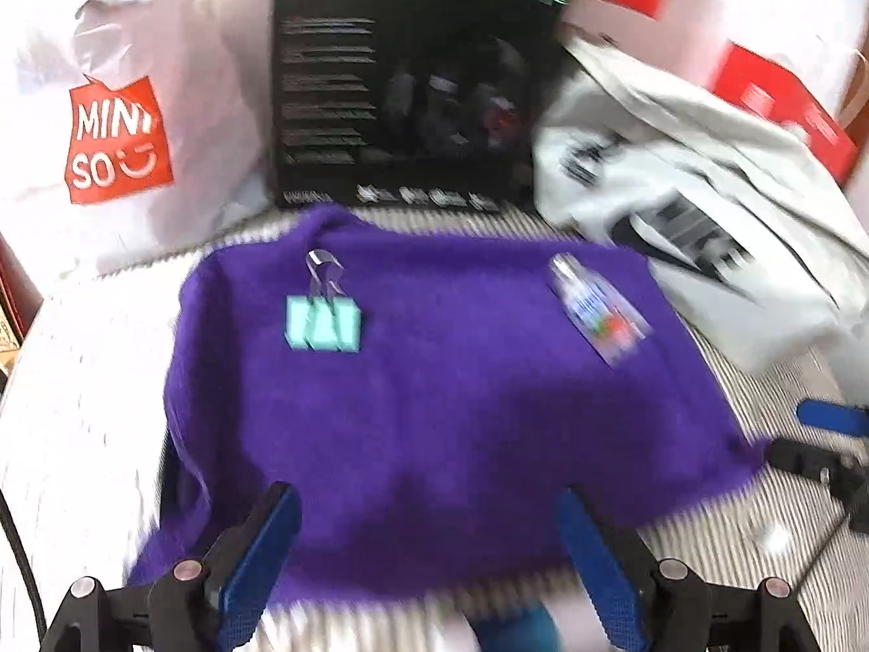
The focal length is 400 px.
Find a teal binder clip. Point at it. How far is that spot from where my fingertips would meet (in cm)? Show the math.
Where the fingertips would meet: at (429, 486), depth ≈ 13.1 cm
Teal binder clip: at (324, 319), depth ≈ 22.9 cm
Forward = object depth - fingertip depth = 22.9 - 13.1 = 9.8 cm
Right of the fingertips ≈ -6.2 cm
Down from the fingertips ≈ -7.2 cm
Distance = sqrt(forward^2 + right^2 + down^2) = sqrt(9.8^2 + (-6.2)^2 + (-7.2)^2) = 13.6 cm
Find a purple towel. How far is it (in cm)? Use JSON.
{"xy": [430, 448], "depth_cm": 21.0}
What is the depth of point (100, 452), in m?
0.179
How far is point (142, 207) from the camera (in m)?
0.205
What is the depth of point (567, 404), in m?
0.238
